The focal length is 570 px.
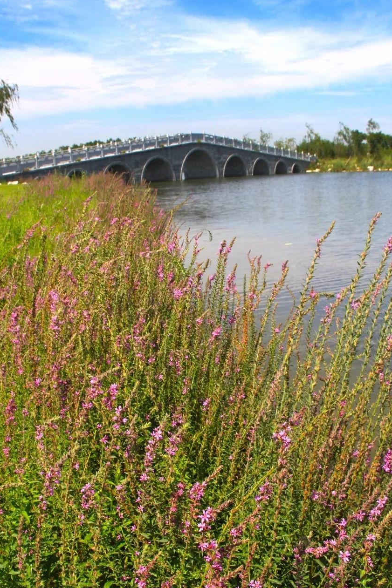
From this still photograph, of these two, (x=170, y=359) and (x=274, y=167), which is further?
(x=274, y=167)

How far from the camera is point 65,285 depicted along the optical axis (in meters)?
4.18

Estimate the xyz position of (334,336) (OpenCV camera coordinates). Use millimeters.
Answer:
(1637, 507, 6677)

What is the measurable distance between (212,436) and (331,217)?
1842 centimetres

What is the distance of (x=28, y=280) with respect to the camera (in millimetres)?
4974

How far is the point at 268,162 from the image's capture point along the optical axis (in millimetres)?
69740

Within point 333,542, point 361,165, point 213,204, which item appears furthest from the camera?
point 361,165

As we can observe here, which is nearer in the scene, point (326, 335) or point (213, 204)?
point (326, 335)

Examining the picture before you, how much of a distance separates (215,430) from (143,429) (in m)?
0.48

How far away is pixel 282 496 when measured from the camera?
227 cm

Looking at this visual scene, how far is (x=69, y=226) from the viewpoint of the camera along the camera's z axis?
9020mm

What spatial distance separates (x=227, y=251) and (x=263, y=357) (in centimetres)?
94

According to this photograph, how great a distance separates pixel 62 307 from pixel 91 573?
64.1 inches

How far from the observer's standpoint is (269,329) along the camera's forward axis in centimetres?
621

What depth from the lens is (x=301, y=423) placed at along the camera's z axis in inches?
97.1

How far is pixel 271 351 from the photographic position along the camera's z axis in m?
3.82

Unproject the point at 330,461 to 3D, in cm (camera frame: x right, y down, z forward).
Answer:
(64, 79, 265)

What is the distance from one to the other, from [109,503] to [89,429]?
530mm

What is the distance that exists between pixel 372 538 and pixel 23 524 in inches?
56.2

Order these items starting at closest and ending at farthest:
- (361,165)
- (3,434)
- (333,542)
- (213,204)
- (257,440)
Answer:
(333,542) → (257,440) → (3,434) → (213,204) → (361,165)

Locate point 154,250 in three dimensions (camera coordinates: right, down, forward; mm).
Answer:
(-352, -366, 4760)

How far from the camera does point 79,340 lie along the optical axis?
3.21 metres

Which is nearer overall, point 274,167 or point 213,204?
point 213,204
